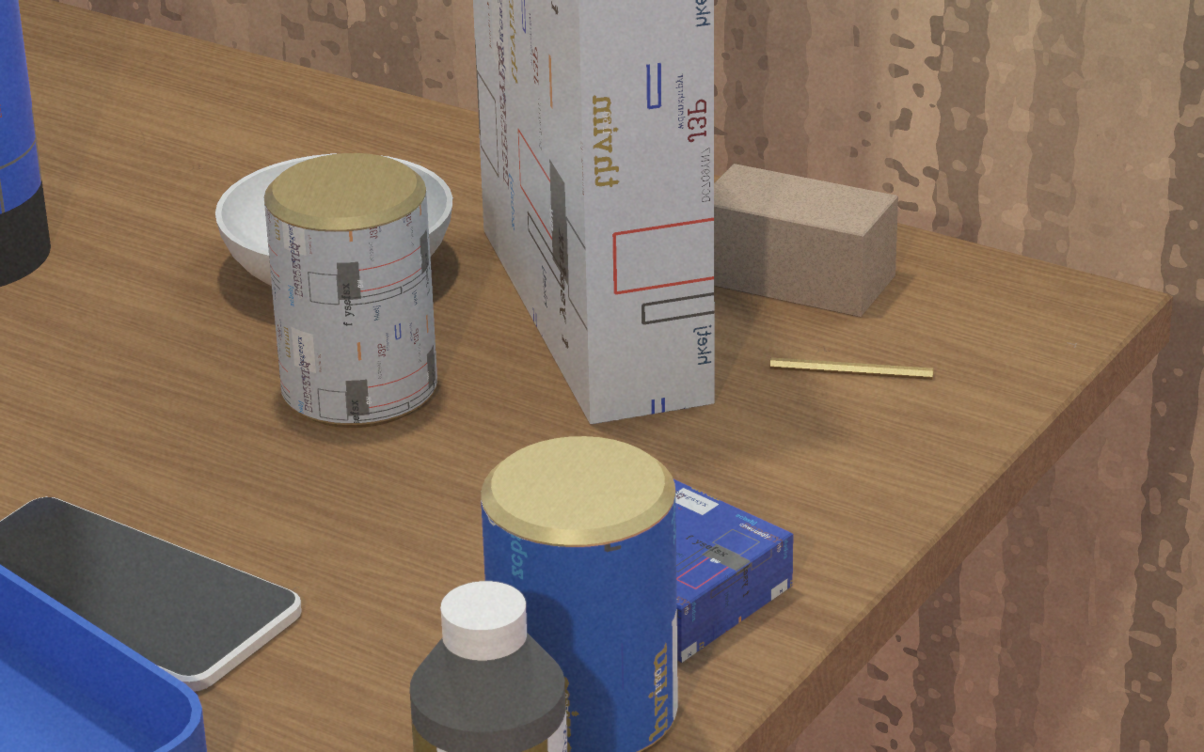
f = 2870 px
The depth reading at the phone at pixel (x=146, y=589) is 121cm.
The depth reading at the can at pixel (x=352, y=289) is 130cm.
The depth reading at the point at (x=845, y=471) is 130cm.
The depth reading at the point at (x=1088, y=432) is 169cm.
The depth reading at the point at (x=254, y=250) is 141cm.
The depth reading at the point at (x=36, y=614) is 116cm.
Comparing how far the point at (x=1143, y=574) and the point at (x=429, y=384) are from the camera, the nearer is the point at (x=429, y=384).
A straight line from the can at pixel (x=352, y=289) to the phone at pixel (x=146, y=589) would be 17cm long.
